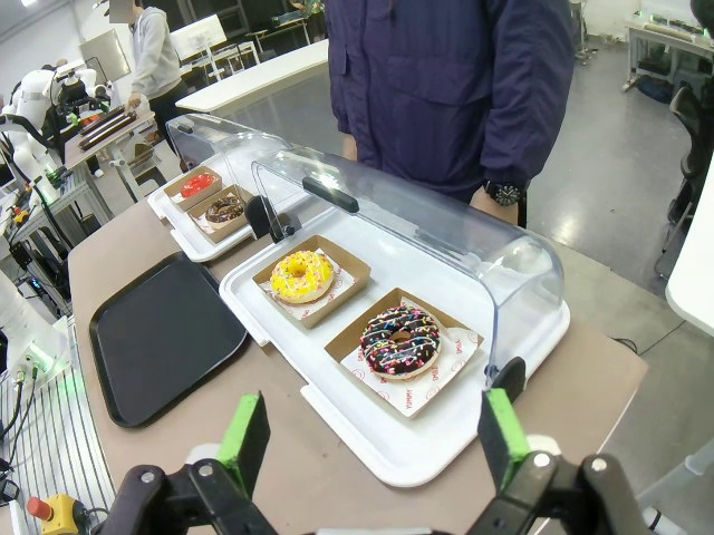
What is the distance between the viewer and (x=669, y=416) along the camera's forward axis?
908mm

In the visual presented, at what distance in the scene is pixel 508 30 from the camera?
45.0 cm

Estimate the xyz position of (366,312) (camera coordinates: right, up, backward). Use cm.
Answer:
(2.0, -4.1, -50.8)

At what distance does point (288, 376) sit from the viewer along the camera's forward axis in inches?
20.20

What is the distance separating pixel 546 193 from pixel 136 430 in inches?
78.73

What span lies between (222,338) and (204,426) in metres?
0.135

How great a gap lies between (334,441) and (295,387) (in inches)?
3.81

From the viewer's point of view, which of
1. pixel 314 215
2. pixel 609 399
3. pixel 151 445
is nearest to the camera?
pixel 609 399

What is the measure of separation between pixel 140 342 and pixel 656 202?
6.999 feet

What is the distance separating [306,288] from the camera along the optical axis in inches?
21.78

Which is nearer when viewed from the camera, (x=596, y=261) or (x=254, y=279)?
(x=254, y=279)

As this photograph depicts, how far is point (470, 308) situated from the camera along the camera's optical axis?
0.495 meters

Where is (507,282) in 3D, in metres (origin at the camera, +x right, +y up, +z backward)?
(0.128, -0.002, -0.318)

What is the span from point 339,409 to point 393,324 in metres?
0.117

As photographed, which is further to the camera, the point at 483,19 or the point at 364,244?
the point at 364,244

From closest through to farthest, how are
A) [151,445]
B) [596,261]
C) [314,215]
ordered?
[151,445]
[314,215]
[596,261]

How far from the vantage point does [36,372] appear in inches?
25.05

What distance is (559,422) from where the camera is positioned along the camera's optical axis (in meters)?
0.357

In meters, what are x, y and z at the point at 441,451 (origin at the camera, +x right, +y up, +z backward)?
(0.087, -0.165, -0.361)

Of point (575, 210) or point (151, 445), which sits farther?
point (575, 210)

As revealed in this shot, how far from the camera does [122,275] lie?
2.583ft

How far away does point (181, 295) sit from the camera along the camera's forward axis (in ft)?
2.227

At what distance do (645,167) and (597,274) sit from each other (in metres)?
0.978
